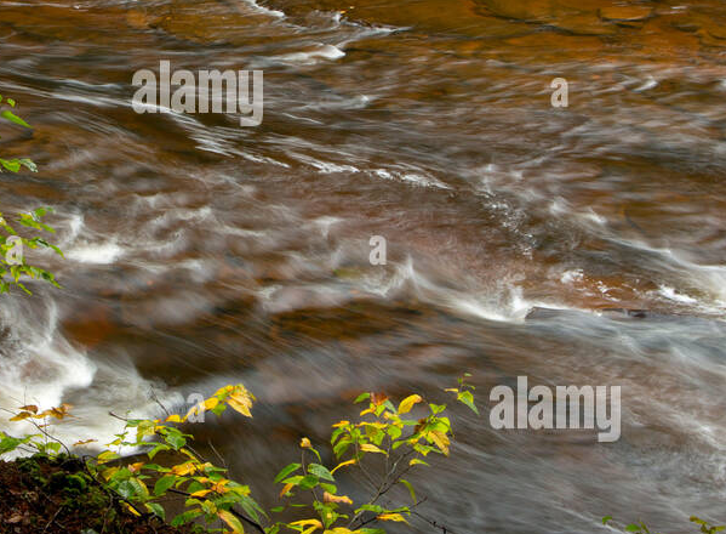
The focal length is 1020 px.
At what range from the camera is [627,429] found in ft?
22.6

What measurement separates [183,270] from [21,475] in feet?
14.1

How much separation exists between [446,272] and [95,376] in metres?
3.07

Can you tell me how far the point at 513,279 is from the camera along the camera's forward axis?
8443 millimetres

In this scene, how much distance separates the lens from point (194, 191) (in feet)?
29.9

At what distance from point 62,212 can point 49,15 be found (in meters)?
5.53

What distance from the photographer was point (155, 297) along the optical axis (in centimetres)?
758

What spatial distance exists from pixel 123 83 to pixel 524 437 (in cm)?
647

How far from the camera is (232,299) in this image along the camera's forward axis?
7702 millimetres

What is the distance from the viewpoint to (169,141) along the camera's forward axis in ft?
32.6

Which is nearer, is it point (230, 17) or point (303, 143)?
point (303, 143)

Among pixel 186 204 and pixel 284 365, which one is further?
pixel 186 204

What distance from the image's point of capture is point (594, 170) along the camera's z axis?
10245mm

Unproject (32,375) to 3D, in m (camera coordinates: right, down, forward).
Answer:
(-2.14, 0.71, 6.52)

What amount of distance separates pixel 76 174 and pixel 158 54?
3.56 m

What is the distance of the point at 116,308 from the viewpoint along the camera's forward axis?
738 centimetres

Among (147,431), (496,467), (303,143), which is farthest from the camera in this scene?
(303,143)

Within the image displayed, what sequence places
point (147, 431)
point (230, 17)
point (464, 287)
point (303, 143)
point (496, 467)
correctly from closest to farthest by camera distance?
point (147, 431)
point (496, 467)
point (464, 287)
point (303, 143)
point (230, 17)

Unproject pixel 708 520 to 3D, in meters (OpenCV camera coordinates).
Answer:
(1.82, 1.34, 6.10)

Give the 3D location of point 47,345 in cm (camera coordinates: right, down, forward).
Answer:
(-214, 54, 685)

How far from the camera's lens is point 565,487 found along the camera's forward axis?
633 centimetres

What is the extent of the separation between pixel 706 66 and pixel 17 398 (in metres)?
9.32
